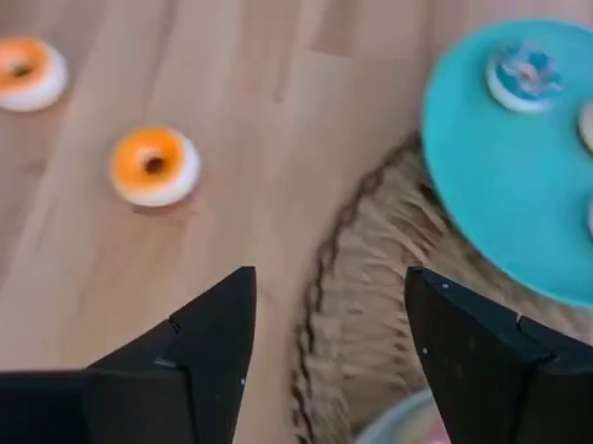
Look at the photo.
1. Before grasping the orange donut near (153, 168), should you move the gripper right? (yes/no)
No.
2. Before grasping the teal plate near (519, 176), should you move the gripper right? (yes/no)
Yes.
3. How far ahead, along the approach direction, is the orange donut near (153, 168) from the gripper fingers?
About 13.1 centimeters.
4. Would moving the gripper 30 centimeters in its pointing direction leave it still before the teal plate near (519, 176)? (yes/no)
No.
